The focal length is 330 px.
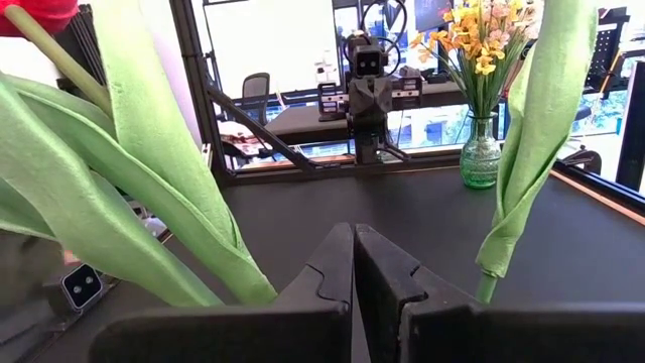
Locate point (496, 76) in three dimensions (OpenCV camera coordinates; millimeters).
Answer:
(286, -182, 558)

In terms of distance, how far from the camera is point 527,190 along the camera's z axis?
0.092m

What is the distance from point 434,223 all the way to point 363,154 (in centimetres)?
29.9

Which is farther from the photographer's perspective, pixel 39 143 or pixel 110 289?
pixel 110 289

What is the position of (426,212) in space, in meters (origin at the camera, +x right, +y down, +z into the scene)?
(0.160, 0.049, 0.539)

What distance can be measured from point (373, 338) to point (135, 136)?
7.9 cm

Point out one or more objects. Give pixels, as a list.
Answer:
- green glass vase [481, 160]

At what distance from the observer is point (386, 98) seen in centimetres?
55.8

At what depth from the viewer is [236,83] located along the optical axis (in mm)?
3210

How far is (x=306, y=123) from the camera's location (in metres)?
1.193

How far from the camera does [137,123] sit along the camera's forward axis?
83 millimetres

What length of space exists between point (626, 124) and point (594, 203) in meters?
2.192

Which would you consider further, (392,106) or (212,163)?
(212,163)

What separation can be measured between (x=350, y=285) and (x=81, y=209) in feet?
0.224

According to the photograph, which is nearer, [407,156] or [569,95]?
[569,95]

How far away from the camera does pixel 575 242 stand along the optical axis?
0.411 m

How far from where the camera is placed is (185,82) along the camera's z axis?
76.0cm

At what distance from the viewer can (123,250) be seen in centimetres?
8.4
